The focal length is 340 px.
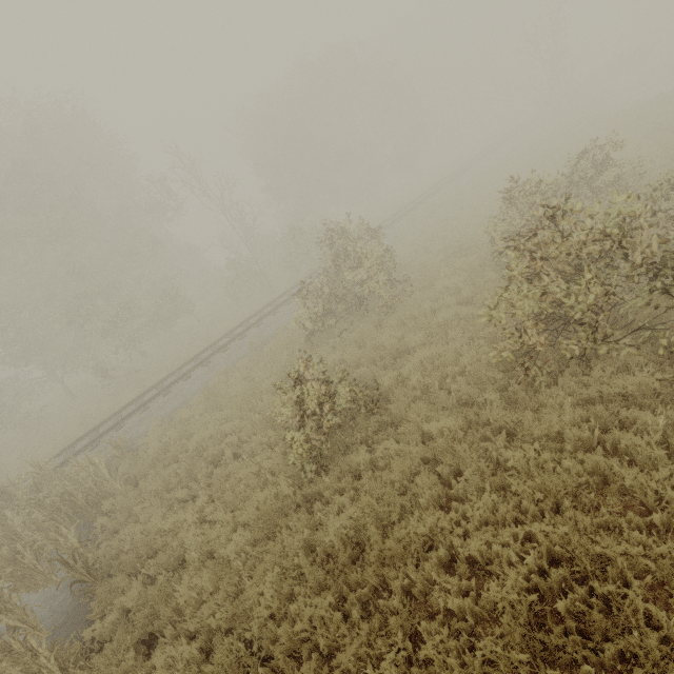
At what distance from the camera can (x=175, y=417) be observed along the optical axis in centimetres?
1262

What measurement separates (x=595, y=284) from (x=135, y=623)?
982cm

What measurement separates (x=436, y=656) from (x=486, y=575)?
111 cm

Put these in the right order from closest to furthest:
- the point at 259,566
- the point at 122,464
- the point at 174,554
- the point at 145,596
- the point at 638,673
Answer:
the point at 638,673, the point at 259,566, the point at 145,596, the point at 174,554, the point at 122,464

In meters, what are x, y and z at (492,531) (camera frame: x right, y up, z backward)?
(2.09, -2.61, -4.54)

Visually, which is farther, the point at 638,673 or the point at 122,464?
the point at 122,464

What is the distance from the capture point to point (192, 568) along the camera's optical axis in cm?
627

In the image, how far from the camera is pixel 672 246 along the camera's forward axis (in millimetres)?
7535

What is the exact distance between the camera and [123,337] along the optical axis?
62.8ft

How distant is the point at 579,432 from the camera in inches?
201

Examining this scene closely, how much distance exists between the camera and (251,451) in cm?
892

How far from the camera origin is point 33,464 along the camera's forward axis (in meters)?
10.8

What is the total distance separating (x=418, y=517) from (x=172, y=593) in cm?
459

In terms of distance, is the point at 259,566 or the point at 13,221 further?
the point at 13,221

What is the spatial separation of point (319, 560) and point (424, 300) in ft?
28.5

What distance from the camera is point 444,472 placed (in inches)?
227

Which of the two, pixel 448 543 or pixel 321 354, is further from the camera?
pixel 321 354

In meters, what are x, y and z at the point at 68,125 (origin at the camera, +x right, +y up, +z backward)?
(-18.69, 14.72, -23.50)

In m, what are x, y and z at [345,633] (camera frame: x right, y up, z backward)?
(0.11, -3.71, -4.21)

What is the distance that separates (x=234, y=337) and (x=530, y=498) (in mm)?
14267

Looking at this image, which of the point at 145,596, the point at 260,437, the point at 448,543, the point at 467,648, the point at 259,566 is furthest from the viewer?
the point at 260,437

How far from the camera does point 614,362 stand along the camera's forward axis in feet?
19.0
